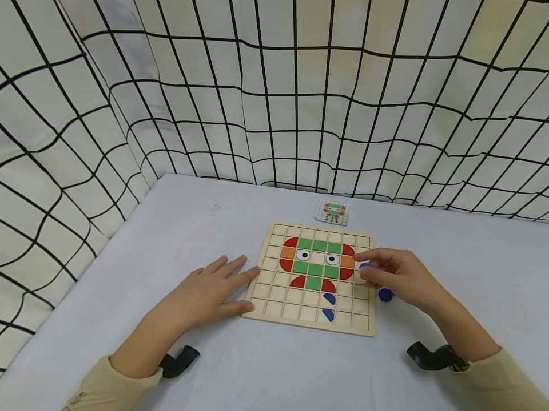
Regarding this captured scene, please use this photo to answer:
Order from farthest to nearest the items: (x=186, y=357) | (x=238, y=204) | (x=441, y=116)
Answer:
(x=238, y=204)
(x=441, y=116)
(x=186, y=357)

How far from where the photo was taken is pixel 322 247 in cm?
55.0

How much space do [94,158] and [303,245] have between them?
39.4 cm

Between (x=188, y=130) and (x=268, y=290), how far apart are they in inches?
15.62

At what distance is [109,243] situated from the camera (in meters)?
0.572

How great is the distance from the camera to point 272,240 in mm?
566

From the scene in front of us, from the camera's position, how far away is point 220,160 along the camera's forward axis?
0.667 m

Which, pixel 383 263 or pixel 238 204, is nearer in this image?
pixel 383 263

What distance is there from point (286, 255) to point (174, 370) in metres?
0.252

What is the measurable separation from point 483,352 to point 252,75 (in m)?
0.560

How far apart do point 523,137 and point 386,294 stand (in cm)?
40.1

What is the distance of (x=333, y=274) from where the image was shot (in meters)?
0.509

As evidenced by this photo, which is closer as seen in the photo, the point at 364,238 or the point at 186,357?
the point at 186,357

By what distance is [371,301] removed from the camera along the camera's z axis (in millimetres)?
471

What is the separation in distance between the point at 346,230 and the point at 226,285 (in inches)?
10.88

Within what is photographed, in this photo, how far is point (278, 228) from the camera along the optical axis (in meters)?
0.588

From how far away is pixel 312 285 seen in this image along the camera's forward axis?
0.496m

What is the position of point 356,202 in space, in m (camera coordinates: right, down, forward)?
(0.197, -0.008, 0.648)

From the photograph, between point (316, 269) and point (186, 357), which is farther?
point (316, 269)

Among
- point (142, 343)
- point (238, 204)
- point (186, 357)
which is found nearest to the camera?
point (142, 343)

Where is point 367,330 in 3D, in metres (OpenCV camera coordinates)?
(0.151, 0.229, 0.440)

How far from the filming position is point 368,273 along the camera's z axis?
16.58 inches

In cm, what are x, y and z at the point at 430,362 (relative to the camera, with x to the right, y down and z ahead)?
(21.8, 24.6, 36.5)
